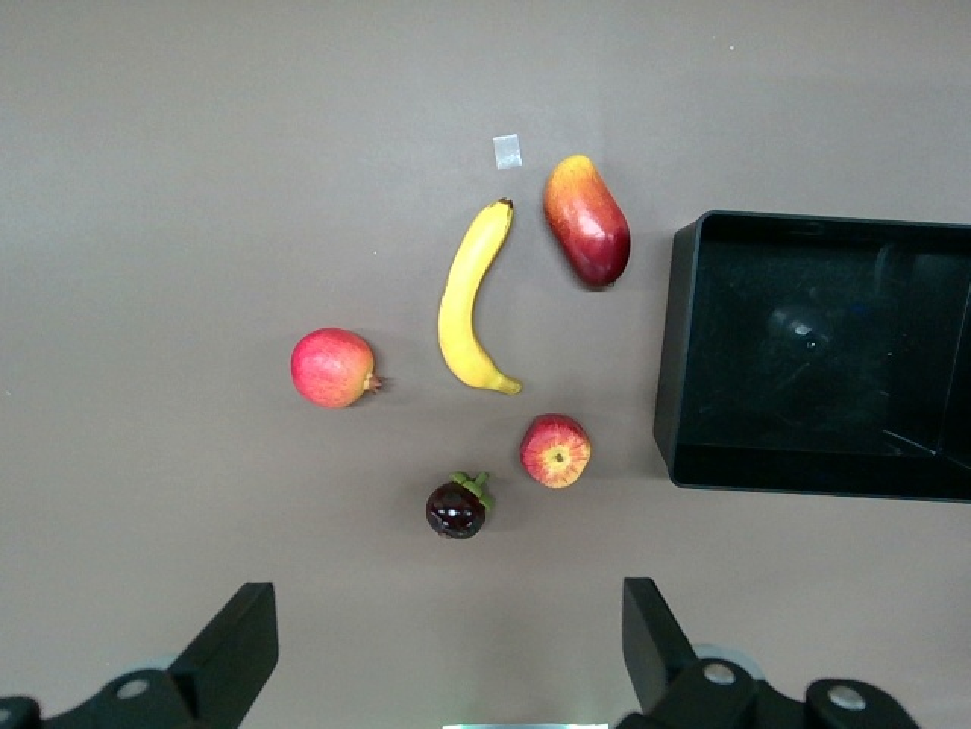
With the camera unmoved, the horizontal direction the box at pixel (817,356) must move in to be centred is left.
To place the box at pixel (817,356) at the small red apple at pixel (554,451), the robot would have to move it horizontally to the left in the image.
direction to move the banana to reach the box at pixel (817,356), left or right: right
